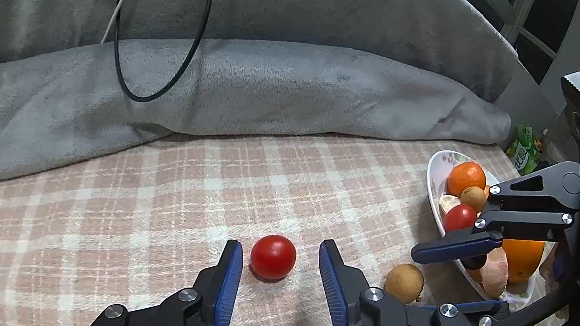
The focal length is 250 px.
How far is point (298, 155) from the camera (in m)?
0.22
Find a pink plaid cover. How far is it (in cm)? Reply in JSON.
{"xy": [129, 221], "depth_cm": 14.0}
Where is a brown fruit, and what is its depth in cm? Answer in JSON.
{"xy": [404, 277], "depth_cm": 13.6}
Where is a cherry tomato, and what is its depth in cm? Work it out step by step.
Location: (273, 257)
Edge pixels: (249, 258), (296, 258)
Apparent size = 296 - 249 = 47 px
Actual size ≈ 2.6 cm
Distance from the camera = focal length * actual size / apparent size = 250 * 2.6 / 47 = 13.8 cm
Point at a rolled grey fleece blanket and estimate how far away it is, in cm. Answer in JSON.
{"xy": [270, 89], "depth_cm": 18.9}
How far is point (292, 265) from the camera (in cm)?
13.8
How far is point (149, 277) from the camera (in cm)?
12.3
